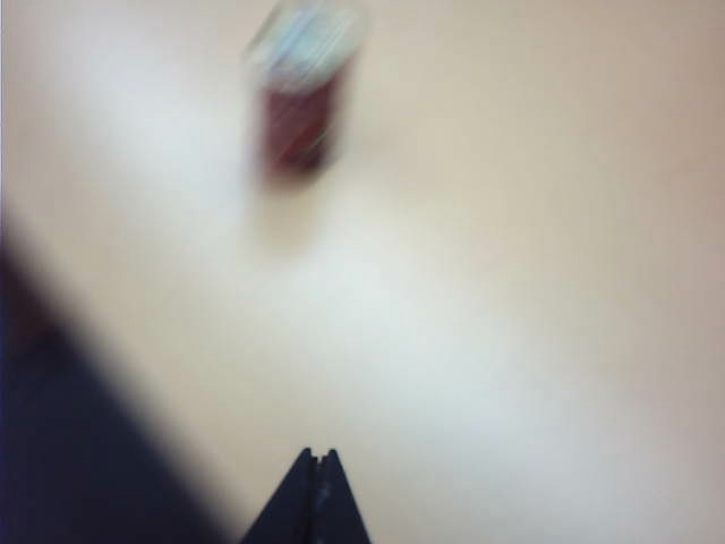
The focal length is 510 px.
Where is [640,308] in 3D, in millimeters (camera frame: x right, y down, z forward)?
(163, 23, 311)

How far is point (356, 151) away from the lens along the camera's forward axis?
346 mm

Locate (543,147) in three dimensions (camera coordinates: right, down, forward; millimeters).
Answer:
(129, -91, 383)

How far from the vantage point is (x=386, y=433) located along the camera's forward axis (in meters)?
0.24

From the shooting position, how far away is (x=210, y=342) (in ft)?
0.82

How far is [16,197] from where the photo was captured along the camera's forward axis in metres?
0.28

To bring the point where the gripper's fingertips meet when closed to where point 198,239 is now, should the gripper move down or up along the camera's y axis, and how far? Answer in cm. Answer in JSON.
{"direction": "up", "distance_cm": 5.4}

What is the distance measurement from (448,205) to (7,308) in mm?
248

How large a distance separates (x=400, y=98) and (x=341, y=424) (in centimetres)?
25.3

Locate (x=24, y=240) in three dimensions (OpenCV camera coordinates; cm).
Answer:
(-17.7, -1.5, 26.6)

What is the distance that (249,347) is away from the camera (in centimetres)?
25.3

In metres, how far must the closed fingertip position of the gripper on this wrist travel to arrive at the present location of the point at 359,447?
0.15

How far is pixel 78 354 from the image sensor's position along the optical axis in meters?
0.24

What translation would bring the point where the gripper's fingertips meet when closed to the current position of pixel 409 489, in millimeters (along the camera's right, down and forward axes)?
(27, 59, 133)

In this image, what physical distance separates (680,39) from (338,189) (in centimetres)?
43.0

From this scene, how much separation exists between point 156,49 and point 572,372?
35.0 centimetres

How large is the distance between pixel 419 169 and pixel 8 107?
25.9 centimetres

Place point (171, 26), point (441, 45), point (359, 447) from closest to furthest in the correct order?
1. point (359, 447)
2. point (171, 26)
3. point (441, 45)

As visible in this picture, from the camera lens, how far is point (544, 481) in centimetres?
24.2

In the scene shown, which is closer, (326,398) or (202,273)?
(326,398)

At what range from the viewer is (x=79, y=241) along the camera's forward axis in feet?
0.89

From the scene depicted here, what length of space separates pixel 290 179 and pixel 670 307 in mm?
246

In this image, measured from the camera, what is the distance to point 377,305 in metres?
0.28

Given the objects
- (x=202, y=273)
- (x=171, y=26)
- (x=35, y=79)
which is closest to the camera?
(x=202, y=273)

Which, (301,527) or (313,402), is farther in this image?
(313,402)

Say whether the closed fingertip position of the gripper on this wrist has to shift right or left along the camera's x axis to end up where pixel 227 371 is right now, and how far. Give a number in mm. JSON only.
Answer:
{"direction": "left", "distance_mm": 58}

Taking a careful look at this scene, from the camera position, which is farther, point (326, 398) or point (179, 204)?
point (179, 204)
